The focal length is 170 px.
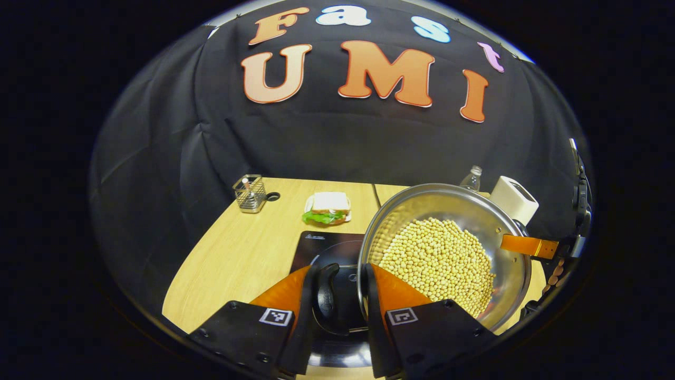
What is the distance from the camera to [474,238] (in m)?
0.201

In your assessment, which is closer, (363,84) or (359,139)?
(363,84)

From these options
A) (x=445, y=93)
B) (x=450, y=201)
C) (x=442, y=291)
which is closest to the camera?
(x=442, y=291)

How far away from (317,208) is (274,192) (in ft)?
0.792

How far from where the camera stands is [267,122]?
0.631 metres

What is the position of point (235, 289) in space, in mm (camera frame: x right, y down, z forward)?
(-223, 244, 260)

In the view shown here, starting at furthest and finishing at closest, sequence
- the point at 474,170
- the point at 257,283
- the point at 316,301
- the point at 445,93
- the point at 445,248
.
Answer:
the point at 445,93 > the point at 474,170 > the point at 257,283 > the point at 445,248 > the point at 316,301

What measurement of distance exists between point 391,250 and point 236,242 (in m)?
0.401

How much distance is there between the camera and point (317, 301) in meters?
0.094

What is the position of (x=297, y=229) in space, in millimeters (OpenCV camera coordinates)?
(-113, 122, 454)

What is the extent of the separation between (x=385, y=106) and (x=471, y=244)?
0.583 metres

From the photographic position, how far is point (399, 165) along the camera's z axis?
0.699 meters

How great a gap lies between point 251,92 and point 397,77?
0.595 meters

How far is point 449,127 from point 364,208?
0.545 meters

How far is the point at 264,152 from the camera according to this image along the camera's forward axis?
28.47 inches

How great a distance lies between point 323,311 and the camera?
0.286 feet

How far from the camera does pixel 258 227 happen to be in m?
0.453

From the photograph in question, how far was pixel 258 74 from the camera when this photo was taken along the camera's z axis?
18.80 inches

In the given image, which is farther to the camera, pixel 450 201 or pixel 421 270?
pixel 450 201

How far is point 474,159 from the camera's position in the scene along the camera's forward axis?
2.057 ft

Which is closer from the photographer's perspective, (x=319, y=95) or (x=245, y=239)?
(x=245, y=239)

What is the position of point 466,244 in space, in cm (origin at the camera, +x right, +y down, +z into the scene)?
(20.8, 9.6, 19.8)

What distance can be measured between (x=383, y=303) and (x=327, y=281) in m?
0.053
